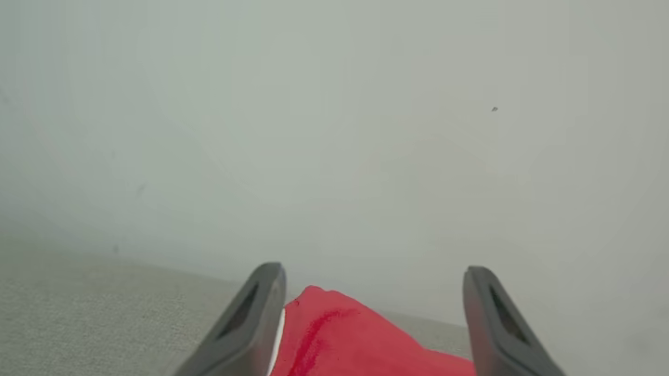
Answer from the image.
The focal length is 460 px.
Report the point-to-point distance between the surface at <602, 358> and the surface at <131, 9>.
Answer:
30.8 inches
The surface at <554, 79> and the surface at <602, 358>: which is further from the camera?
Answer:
the surface at <602, 358>
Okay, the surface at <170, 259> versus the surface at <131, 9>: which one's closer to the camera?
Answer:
the surface at <131, 9>
